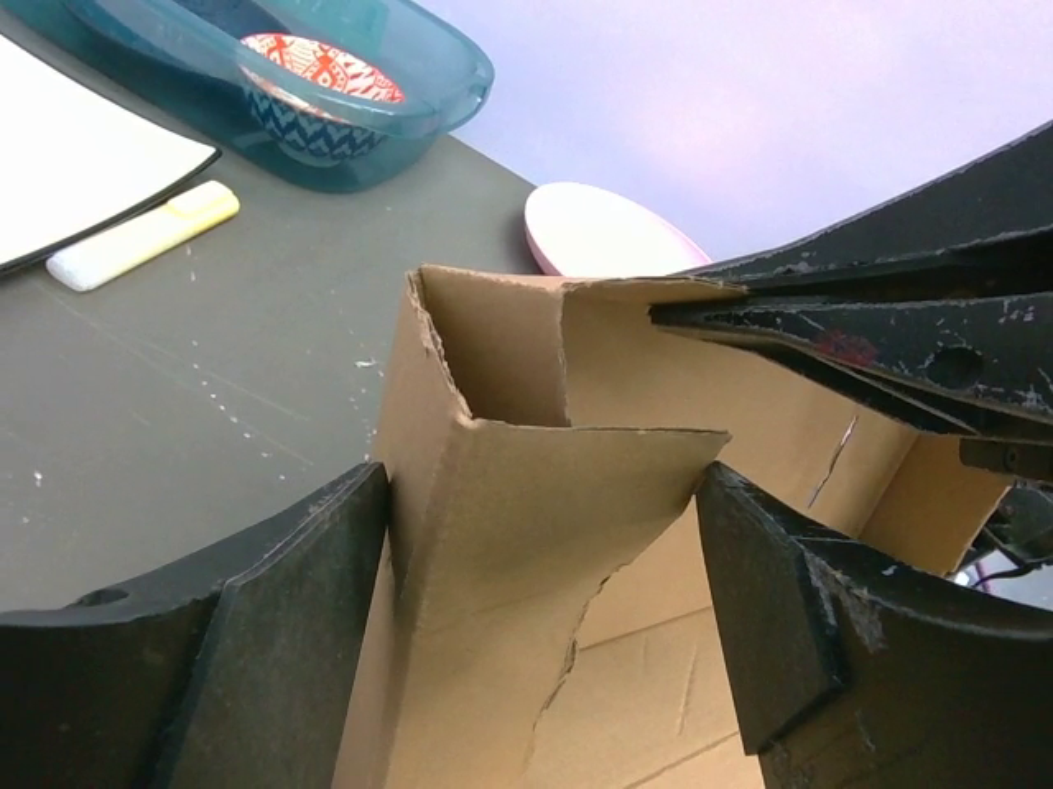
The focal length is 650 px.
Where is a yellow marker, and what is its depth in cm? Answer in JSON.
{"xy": [122, 247], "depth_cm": 33.4}
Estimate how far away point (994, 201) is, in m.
0.106
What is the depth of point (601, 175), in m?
0.646
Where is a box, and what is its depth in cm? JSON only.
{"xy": [543, 650], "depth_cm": 15.7}
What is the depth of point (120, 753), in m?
0.061
